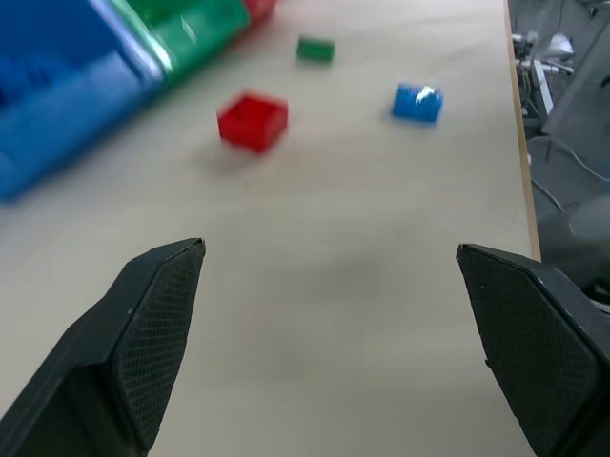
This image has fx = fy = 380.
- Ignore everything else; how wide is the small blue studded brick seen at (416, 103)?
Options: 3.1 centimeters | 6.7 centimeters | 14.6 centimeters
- 3.1 centimeters
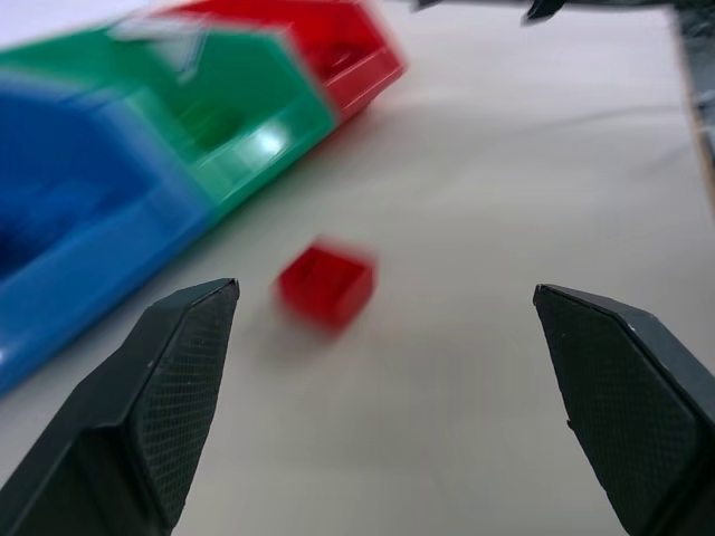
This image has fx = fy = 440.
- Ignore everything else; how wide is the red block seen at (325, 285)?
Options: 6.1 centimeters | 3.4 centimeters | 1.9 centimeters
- 3.4 centimeters
